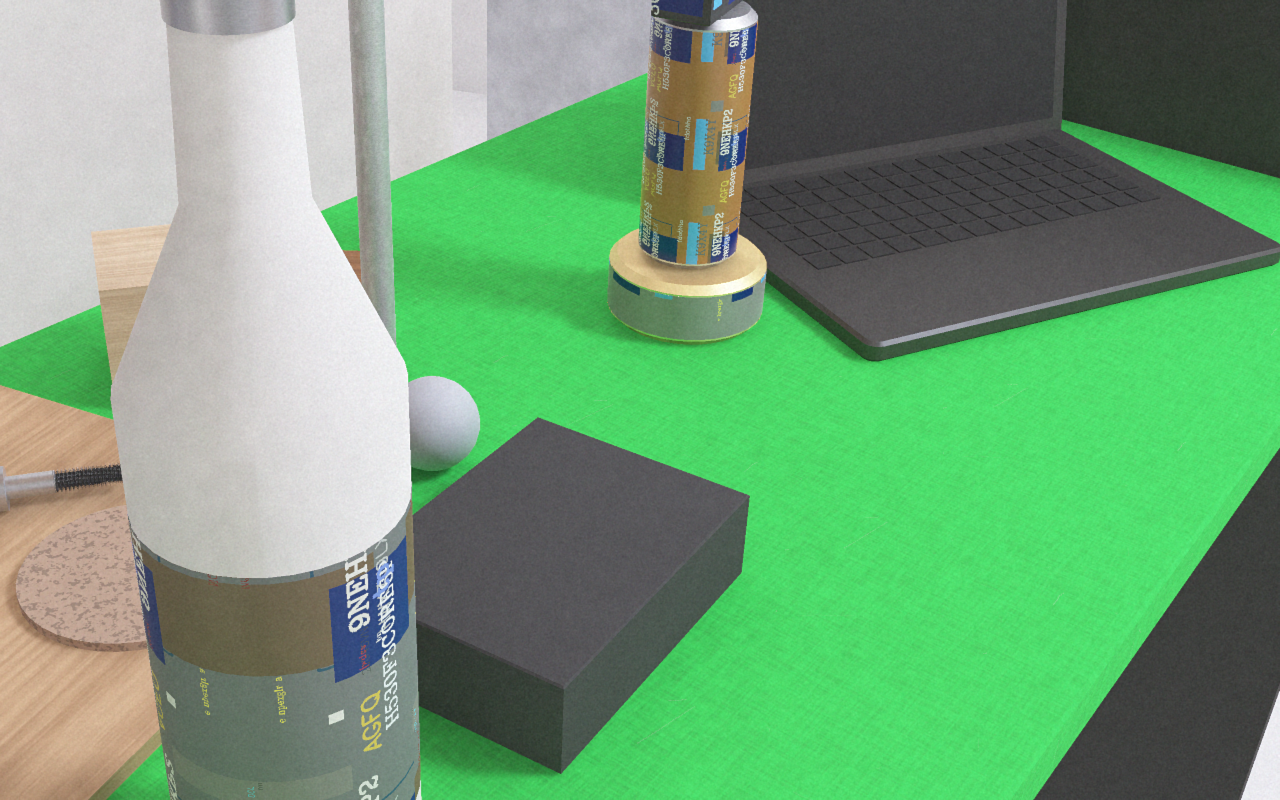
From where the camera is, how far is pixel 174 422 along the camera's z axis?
1.228ft

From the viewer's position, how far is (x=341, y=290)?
15.12 inches

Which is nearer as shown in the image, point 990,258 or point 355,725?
point 355,725

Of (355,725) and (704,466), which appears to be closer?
(355,725)

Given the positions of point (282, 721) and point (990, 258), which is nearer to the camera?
point (282, 721)

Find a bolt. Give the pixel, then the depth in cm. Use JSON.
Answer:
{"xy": [53, 482], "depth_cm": 64.6}

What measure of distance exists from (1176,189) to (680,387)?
1.452 feet

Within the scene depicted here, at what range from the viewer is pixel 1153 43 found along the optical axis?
3.506 feet

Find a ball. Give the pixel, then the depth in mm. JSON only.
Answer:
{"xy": [440, 423], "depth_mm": 675}

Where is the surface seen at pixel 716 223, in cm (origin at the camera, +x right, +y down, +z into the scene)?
(4.0, -9.1, 79.7)

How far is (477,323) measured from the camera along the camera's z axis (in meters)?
0.82

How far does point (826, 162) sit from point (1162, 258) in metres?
0.22

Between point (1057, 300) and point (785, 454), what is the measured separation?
221mm

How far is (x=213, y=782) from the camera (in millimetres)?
433

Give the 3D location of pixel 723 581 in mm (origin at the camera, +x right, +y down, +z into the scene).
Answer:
(34, 74, 631)

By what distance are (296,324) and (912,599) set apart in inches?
13.62

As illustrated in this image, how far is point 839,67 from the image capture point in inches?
38.49

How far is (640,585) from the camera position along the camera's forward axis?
22.53 inches

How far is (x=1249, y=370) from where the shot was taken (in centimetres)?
82.1
